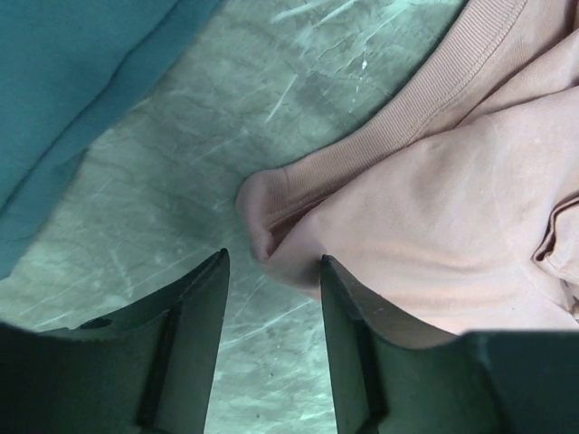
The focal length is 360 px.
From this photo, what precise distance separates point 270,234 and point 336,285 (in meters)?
0.045

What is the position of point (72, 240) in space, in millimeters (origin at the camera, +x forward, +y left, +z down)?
(134, 82, 8)

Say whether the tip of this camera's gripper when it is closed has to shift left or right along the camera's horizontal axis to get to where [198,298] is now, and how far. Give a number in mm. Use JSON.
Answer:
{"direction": "left", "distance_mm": 19}

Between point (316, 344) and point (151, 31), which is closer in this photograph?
point (151, 31)

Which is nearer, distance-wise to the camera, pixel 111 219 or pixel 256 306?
pixel 111 219

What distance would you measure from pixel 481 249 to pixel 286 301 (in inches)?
4.18

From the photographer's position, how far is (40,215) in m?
0.111

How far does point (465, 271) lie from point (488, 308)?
0.176ft

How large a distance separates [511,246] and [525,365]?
0.192 meters

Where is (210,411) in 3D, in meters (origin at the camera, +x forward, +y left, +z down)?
(0.221, 0.049, 0.121)

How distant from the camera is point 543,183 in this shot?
17.3 centimetres

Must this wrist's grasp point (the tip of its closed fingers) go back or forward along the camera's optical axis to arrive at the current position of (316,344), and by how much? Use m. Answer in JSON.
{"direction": "forward", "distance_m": 0.069}

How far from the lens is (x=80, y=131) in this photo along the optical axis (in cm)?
9.9

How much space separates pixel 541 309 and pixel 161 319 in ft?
0.874

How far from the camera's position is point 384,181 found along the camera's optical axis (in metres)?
0.149

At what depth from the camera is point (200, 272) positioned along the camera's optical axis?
117mm

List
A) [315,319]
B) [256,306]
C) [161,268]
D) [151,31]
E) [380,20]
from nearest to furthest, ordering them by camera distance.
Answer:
[151,31] → [380,20] → [161,268] → [256,306] → [315,319]

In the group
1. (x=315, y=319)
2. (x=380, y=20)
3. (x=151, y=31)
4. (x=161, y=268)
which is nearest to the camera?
(x=151, y=31)

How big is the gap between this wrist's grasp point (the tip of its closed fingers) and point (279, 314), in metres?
0.055

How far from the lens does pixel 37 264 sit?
0.134 m

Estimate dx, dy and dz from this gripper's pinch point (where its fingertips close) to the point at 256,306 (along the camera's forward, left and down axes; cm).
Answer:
(3.4, 1.1, 2.7)

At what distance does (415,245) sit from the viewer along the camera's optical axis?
168mm

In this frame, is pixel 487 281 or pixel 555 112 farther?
pixel 487 281

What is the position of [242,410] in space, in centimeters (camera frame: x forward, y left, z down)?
(23.1, 3.0, 12.5)

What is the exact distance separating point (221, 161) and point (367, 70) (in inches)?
2.62

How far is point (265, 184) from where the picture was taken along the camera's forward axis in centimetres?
14.2

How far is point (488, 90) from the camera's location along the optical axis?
0.152 metres
